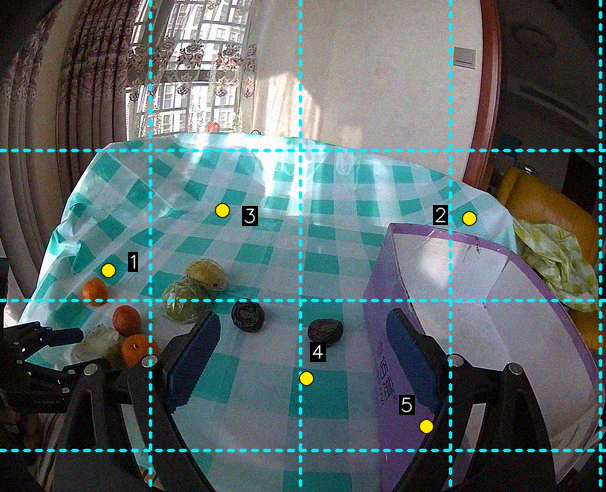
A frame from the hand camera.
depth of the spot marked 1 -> 0.282 m
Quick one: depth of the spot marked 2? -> 0.380 m
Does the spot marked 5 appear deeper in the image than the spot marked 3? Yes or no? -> No
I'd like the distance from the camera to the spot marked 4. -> 0.212 m
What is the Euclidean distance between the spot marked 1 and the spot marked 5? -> 0.442 m
